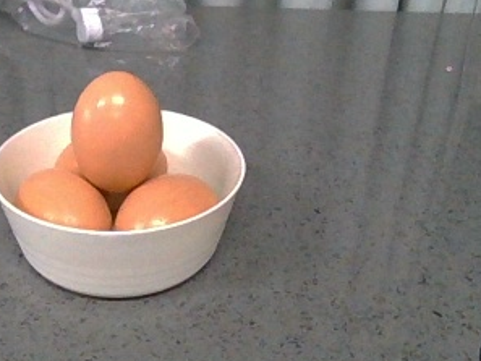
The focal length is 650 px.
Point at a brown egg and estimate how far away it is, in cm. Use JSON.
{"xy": [54, 195], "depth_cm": 28.9}
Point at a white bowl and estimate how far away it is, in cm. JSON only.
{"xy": [115, 264], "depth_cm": 27.3}
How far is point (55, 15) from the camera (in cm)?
62.1
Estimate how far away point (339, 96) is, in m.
0.50
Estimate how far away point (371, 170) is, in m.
0.40
